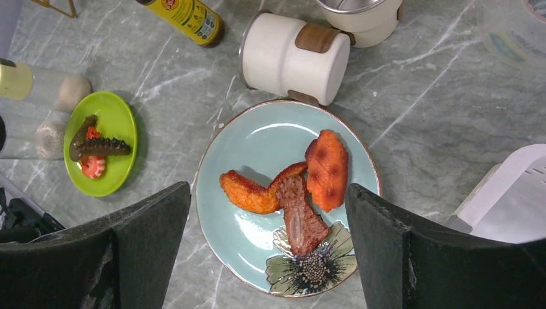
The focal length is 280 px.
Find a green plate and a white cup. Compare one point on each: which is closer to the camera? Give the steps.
Green plate: at (103, 104), depth ≈ 40.9 cm
White cup: at (290, 71), depth ≈ 24.2 cm
Depths: 24.2 < 40.9
Closer to the camera: white cup
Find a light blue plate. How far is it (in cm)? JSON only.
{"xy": [260, 143], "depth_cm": 30.7}
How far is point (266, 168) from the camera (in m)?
0.304
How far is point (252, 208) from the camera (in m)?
0.291
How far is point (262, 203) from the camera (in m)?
0.286
